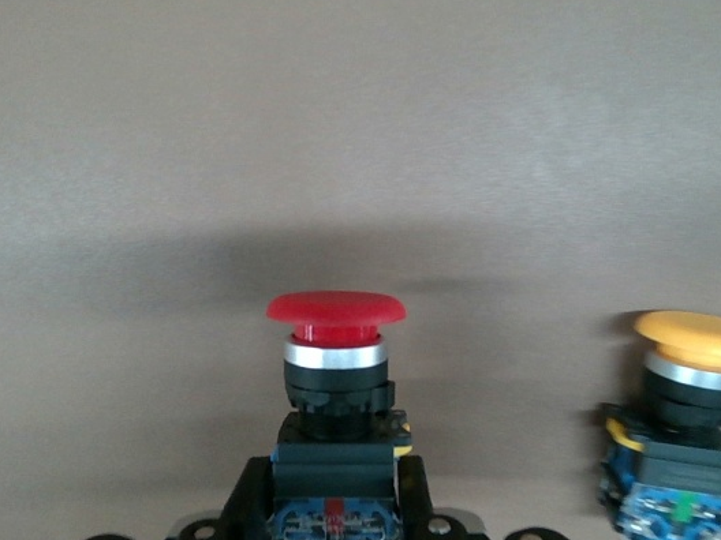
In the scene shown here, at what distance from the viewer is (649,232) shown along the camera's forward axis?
18.1 centimetres

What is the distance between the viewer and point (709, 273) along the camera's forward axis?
0.180m

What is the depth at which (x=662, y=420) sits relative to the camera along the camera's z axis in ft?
0.542

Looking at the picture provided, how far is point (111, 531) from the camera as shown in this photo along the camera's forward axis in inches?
8.71

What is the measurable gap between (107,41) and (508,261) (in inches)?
6.61

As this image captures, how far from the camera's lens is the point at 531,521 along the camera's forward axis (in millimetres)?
197

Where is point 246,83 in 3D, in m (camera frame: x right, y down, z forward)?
(-0.041, -0.067, 0.194)

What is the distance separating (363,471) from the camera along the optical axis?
13.7cm

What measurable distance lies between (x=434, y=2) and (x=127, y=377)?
0.599 ft

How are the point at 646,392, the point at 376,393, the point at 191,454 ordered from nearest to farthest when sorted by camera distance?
the point at 376,393, the point at 646,392, the point at 191,454

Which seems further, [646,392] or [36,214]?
[36,214]

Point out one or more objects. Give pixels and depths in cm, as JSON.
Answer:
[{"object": "orange-yellow-capped twin button", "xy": [687, 428], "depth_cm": 16.1}]

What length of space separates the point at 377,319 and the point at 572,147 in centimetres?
9.7

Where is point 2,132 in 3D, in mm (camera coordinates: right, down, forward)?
(-139, -53, 208)

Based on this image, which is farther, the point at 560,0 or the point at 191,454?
the point at 191,454

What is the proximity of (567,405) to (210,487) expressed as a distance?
0.145 meters

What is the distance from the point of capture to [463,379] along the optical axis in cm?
19.5

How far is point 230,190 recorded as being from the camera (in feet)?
0.653
